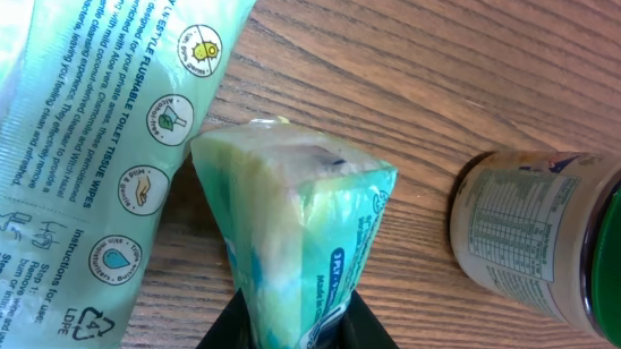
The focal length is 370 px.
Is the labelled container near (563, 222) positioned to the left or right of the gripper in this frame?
Right, I think.
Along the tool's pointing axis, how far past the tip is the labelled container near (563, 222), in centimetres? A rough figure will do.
Approximately 3 centimetres.
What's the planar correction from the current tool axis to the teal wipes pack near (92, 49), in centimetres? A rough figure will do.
Shift 5 centimetres to the left and 6 centimetres up.
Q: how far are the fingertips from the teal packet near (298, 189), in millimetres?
Distance is 45 millimetres.
